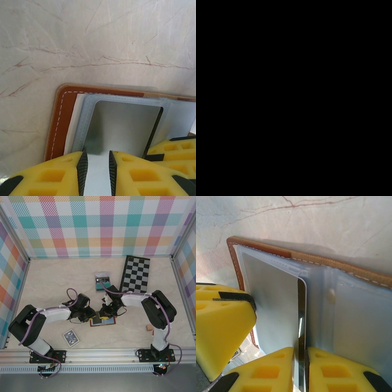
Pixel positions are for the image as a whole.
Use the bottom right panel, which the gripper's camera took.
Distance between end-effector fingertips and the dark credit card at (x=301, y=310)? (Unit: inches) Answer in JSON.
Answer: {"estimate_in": 1.2}
